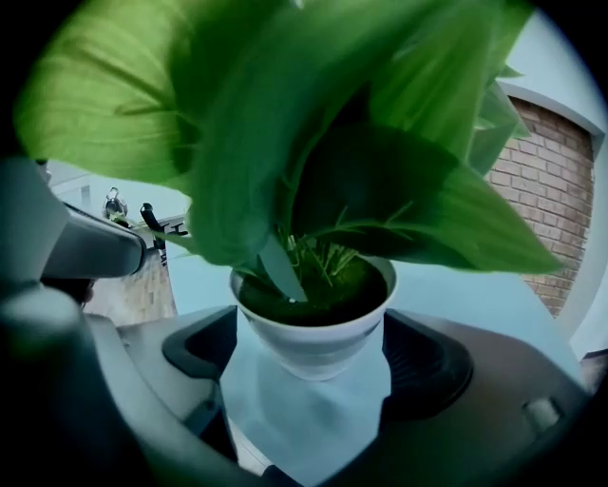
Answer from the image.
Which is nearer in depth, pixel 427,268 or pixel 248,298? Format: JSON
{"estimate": "pixel 248,298"}
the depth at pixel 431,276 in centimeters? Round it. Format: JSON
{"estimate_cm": 20}
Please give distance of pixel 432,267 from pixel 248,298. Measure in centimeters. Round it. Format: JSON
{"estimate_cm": 31}
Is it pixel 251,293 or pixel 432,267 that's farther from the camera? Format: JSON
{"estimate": "pixel 432,267"}
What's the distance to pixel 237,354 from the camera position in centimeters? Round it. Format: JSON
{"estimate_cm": 11}
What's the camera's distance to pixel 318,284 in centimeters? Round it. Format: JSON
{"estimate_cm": 10}
